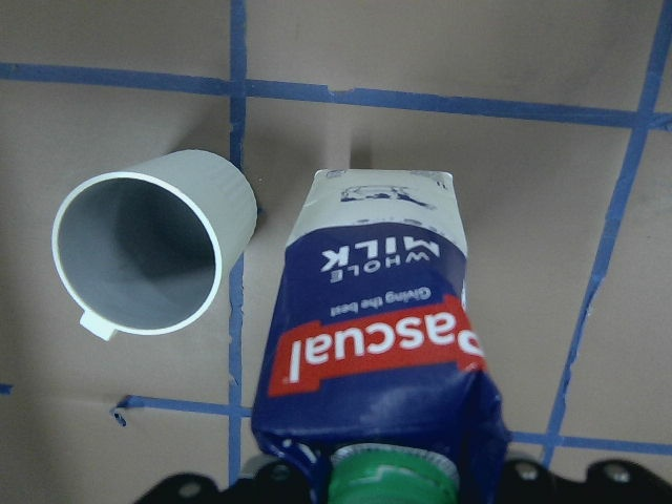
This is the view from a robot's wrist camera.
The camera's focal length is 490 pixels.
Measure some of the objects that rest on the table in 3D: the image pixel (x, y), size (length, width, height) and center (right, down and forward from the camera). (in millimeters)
1. white cup: [146, 248]; [88, 81, 95]; [-96, -13, 279] mm

